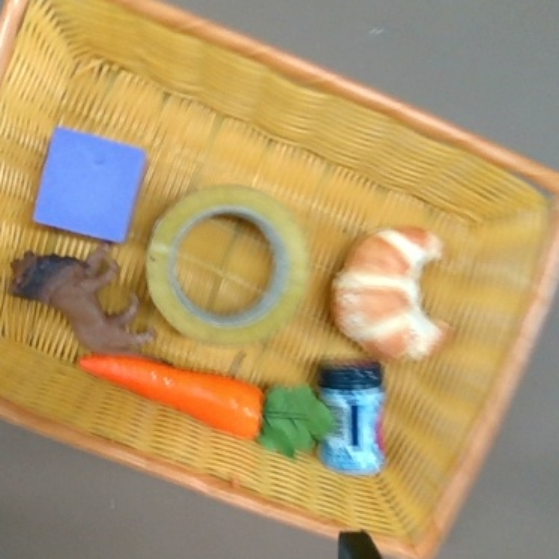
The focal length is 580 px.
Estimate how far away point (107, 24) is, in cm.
36.5
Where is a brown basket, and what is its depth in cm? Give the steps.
Location: (92, 56)
Edge pixels: (151, 472), (311, 65)
Span in the image = sqrt((311 - 151)**2 + (472 - 65)**2) = 437 px
Actual span ~ 28.5 cm
Depth = focal length * actual span / span in the image = 580 * 28.5 / 437 = 37.8 cm
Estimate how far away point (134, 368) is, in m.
0.434
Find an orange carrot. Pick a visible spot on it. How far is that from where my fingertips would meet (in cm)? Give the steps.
Where the fingertips would meet: at (169, 541), depth ~ 16.4 cm
Orange carrot: at (229, 403), depth ~ 42.6 cm
Ahead = object depth - fingertip depth = 42.6 - 16.4 = 26.2 cm
Right of the fingertips ~ 2.6 cm
Down from the fingertips ~ -0.6 cm
Total distance = sqrt(ahead**2 + right**2 + down**2) = sqrt(26.2**2 + 2.6**2 + (-0.6)**2) = 26.3 cm
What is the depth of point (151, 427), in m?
0.422
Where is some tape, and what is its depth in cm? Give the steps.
Location: (250, 326)
Edge pixels: (146, 265), (308, 265)
Span in the image = 308 - 146 = 162 px
Actual span ~ 11.2 cm
Depth = focal length * actual span / span in the image = 580 * 11.2 / 162 = 40.1 cm
